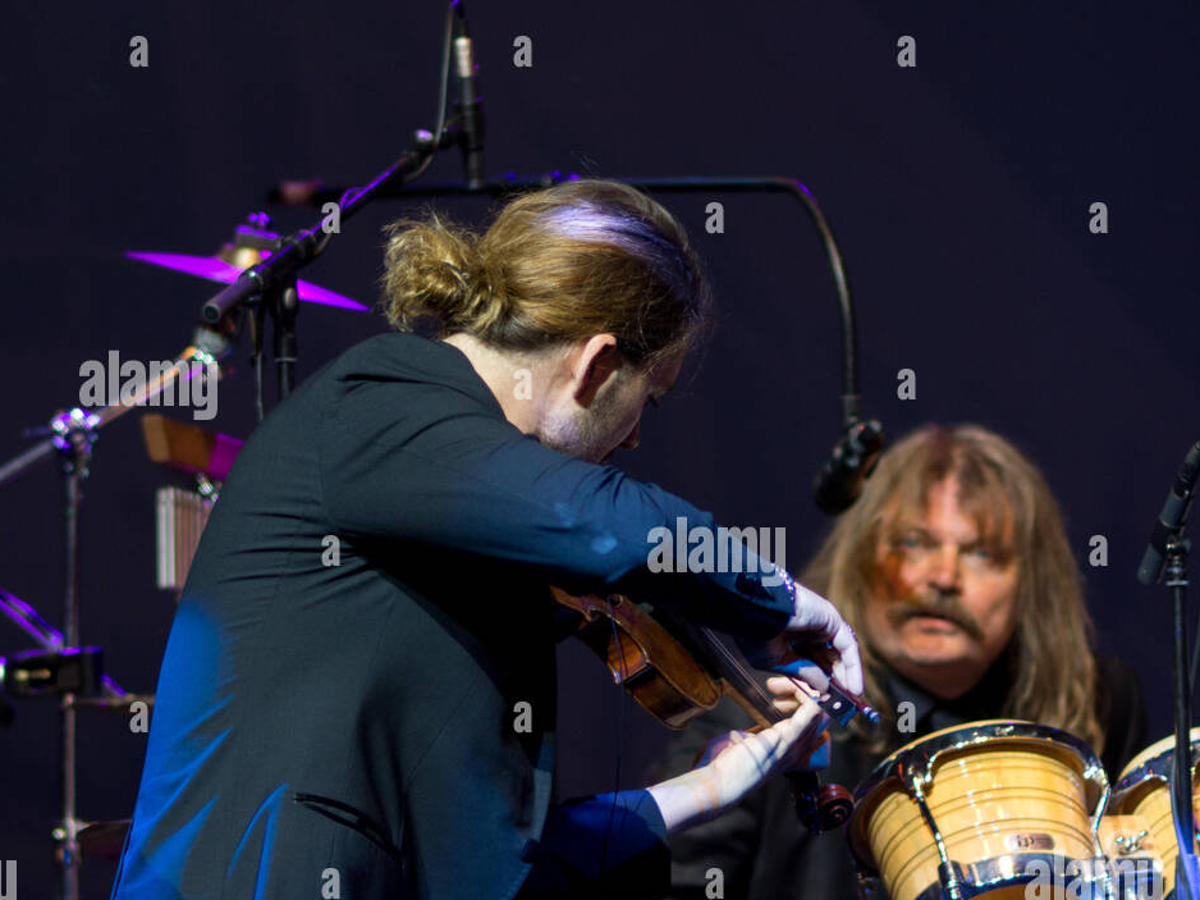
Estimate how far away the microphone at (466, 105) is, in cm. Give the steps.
Edges: (455, 0), (479, 187)
Physical size parallel to the image plane ≈ 35.5 cm
Size in pixels = sqrt((479 - 455)^2 + (187 - 0)^2) = 189 px
Focal length ≈ 3150 px
Distance from the camera = focal length * physical size / size in pixels = 3150 * 35.5 / 189 = 591.7 cm
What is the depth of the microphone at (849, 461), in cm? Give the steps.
Edges: (874, 419), (824, 513)
Physical size parallel to the image plane ≈ 19.9 cm
Size in pixels = sqrt((874 - 824)^2 + (513 - 419)^2) = 106 px
Distance from the camera = focal length * physical size / size in pixels = 3150 * 19.9 / 106 = 591.4 cm
